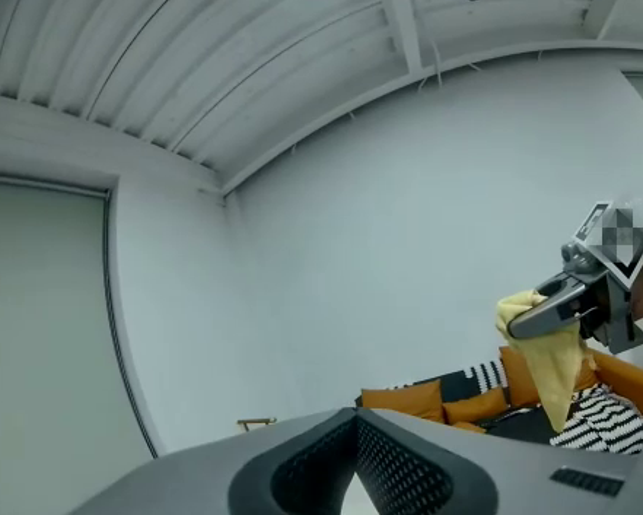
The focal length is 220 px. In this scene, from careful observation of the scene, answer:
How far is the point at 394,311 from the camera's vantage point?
1.392 m

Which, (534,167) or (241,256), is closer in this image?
(534,167)

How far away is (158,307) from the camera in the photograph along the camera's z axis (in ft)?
4.177

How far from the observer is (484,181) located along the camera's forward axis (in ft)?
4.160

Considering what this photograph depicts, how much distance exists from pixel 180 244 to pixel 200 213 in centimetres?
42.3

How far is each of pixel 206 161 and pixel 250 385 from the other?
2.118 metres

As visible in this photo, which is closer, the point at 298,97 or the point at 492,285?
the point at 492,285

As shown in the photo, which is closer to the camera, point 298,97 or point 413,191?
point 413,191

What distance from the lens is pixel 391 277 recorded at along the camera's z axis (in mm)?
1449

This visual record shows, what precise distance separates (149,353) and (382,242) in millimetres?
1666

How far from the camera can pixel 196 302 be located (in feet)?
4.977

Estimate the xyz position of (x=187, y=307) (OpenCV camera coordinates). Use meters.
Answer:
(-0.963, 0.321, 1.449)

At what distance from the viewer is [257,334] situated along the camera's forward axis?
5.984ft

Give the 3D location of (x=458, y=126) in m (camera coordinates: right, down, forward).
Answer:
(0.996, -1.050, 1.416)

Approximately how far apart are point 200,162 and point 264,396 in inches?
88.51

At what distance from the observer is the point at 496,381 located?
36.69 inches

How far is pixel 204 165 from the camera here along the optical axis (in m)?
2.130
